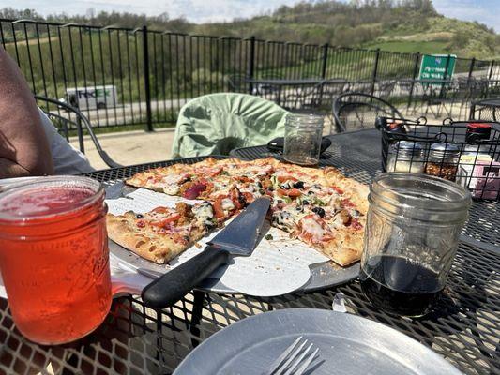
**Length of the mason jar at 410,240?
[A] 12 inches
[B] 5 inches
[C] 2 inches
[D] 1 inch**
B

**For my lab report, what is the width of the mason jar at 410,240 in inches? Round it.**
3 inches.

**What is the true length of the pizza, not its size in pixels?
[A] 8 inches
[B] 14 inches
[C] 4 inches
[D] 25 inches**
B

